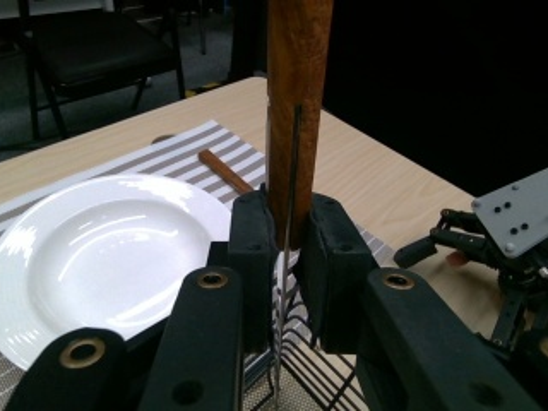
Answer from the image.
pixel x=148, y=189 depth (from camera) ... 36.5cm
nearest pick (pixel x=57, y=386, pixel x=512, y=204) ... pixel x=57, y=386
pixel x=7, y=79 distance to camera ... 165.3cm
distance from camera to pixel x=303, y=333 ... 31.1cm
